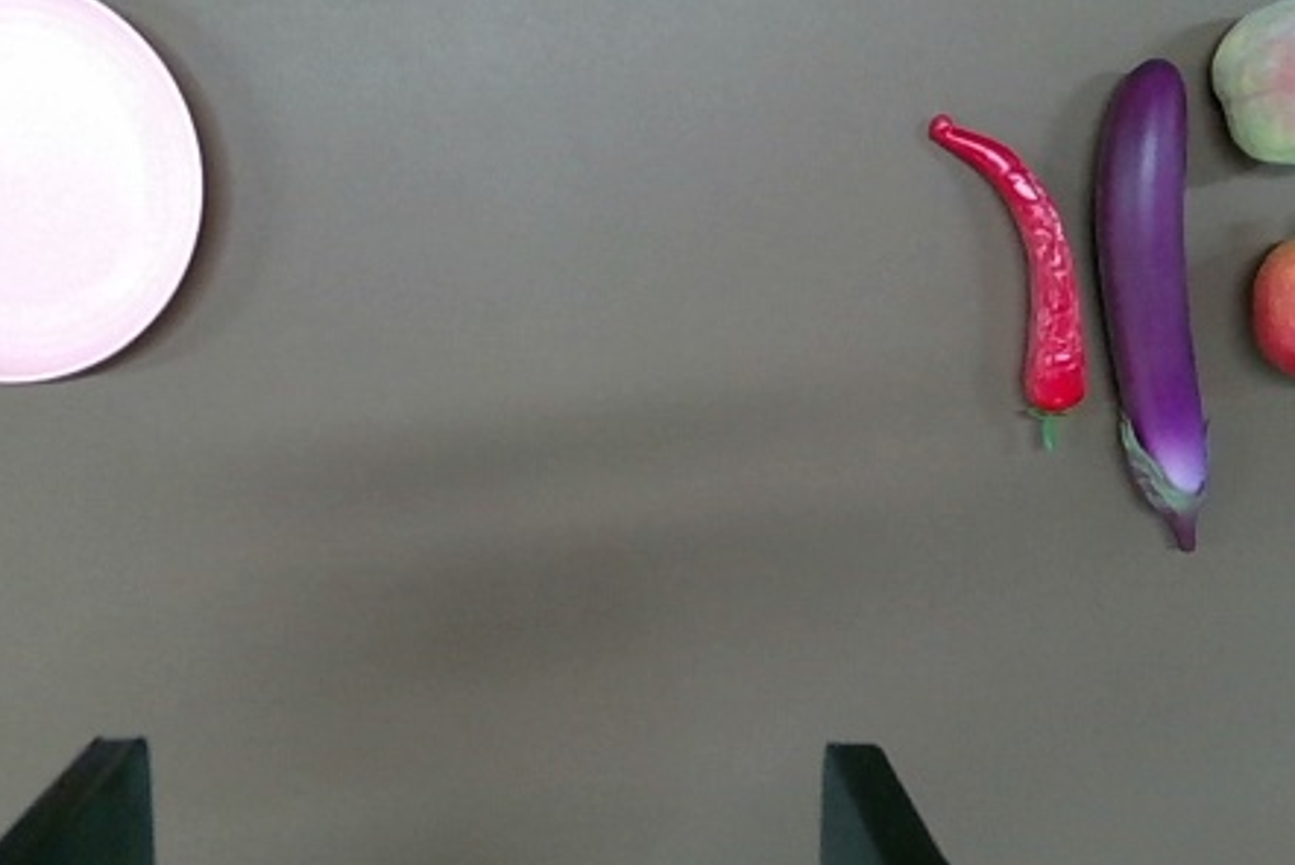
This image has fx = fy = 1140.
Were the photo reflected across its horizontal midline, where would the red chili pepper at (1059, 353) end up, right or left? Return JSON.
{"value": "right"}

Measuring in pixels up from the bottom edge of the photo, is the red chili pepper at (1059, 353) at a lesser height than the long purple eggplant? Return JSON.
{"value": "yes"}

